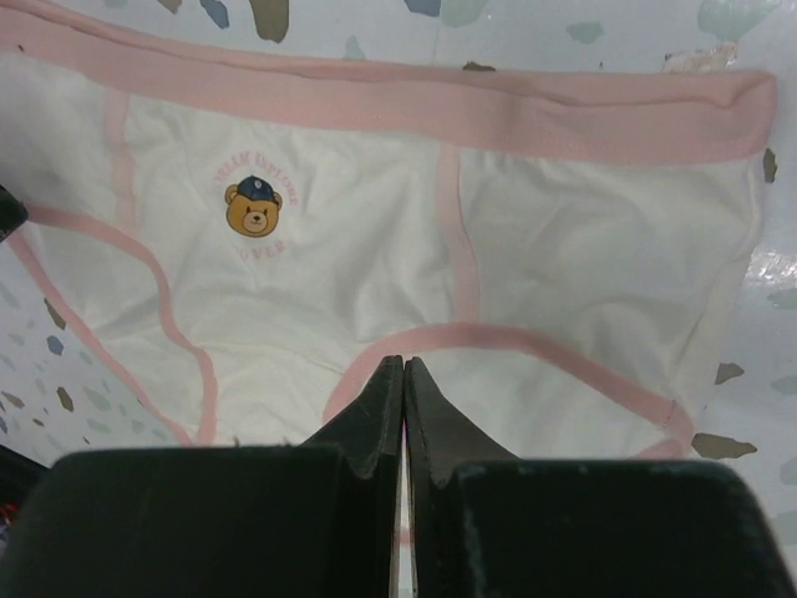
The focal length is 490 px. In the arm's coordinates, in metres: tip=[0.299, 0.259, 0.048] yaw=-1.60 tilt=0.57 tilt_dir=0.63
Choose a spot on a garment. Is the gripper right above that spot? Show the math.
Garment: at (287, 223)
Where the gripper would land: (440, 317)
Gap right in the image ≈ -0.060 m
Gap up in the image ≈ 0.029 m
Image right, in the arm's axes = (cos(yaw), sin(yaw)) = (cos(-1.60), sin(-1.60)) = (-0.029, -1.000)
Image up, in the arm's axes = (-sin(yaw), cos(yaw)) = (1.000, -0.029)
Move = gap right * image right + gap up * image up = -0.060 * (-0.029, -1.000) + 0.029 * (1.000, -0.029) = (0.031, 0.059) m
Target = tip + move = (0.299, 0.259) + (0.031, 0.059) = (0.330, 0.318) m
Length of the move = sqrt(0.031^2 + 0.059^2) = 0.067 m
Lined up (within 0.02 m)? 0.067 >= 0.02, so no
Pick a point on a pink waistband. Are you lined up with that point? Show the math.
Pink waistband: at (629, 118)
Where the gripper would land: (440, 317)
Gap right in the image ≈ 0.052 m
Gap up in the image ≈ 0.071 m
Image right, in the arm's axes = (cos(yaw), sin(yaw)) = (cos(-1.60), sin(-1.60)) = (-0.029, -1.000)
Image up, in the arm's axes = (-sin(yaw), cos(yaw)) = (1.000, -0.029)
Move = gap right * image right + gap up * image up = 0.052 * (-0.029, -1.000) + 0.071 * (1.000, -0.029) = (0.069, -0.054) m
Target = tip + move = (0.299, 0.259) + (0.069, -0.054) = (0.368, 0.205) m
Length of the move = sqrt(0.069^2 + (-0.054)^2) = 0.088 m
Lined up (within 0.02 m)? 0.088 >= 0.02, so no
